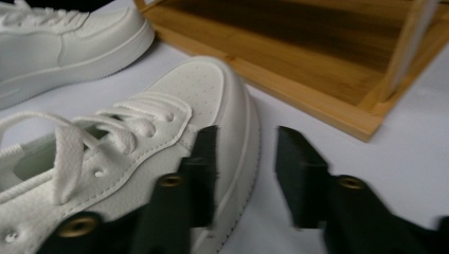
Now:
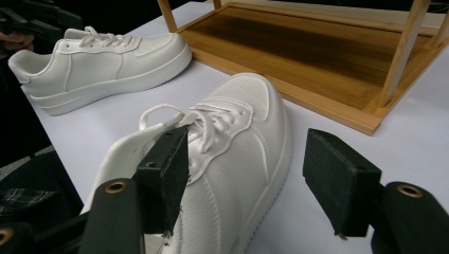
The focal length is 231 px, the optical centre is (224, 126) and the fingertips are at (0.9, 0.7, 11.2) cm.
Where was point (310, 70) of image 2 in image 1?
[294, 51]
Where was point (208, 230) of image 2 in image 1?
out of view
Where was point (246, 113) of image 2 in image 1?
[178, 118]
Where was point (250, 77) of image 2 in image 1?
[204, 63]
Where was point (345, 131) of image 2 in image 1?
[333, 135]
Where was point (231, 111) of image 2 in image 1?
[155, 116]
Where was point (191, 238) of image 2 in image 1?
out of view
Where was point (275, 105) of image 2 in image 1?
[232, 102]
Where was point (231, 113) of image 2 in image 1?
[154, 120]
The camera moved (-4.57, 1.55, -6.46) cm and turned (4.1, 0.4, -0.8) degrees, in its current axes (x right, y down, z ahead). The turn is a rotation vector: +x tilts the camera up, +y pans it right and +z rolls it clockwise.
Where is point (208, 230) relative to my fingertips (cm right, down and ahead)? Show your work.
In image 1: out of view, so can't triangulate
Depth by eye ≈ 13.7 cm
Right of the camera = (x − centre x) × depth ÷ focal length = (208 − 224) × 13.7 ÷ 231 = -0.9 cm
Down from the camera = (y − centre y) × depth ÷ focal length = (230 − 126) × 13.7 ÷ 231 = 6.2 cm
Offset = (right, down, depth) − fingertips = (-0.9, 6.2, 13.7) − (0.9, 0.7, 11.2) = (-1.8, 5.5, 2.5) cm
Between the fingers? no
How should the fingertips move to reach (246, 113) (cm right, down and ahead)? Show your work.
In image 1: (178, 118)
Lens distortion: small
Corrected for the turn = (178, 118) rotated by (-4.1, -0.4, 0.8) degrees = (176, 134)
Shift in x = 176 − 246 = -70 px
Pixels from centre = 176 − 224 = -48 px
Depth = (focal length × move right − pixels from centre × move ahead) ÷ shift = (231 × (-4.57) − (-48) × (-6.46)) ÷ (-70) = (-1055.67 − 310.08) ÷ (-70) = -1365.75 ÷ (-70) = 19.5 cm
Right of the camera = (x − centre x) × depth ÷ focal length = (246 − 224) × 19.5 ÷ 231 = 1.9 cm
Down from the camera = (y − centre y) × depth ÷ focal length = (113 − 126) × 19.5 ÷ 231 = -1.1 cm
Offset = (right, down, depth) − fingertips = (1.9, -1.1, 19.5) − (0.9, 0.7, 11.2) = (1.0, -1.8, 8.3) cm
Between the fingers? no
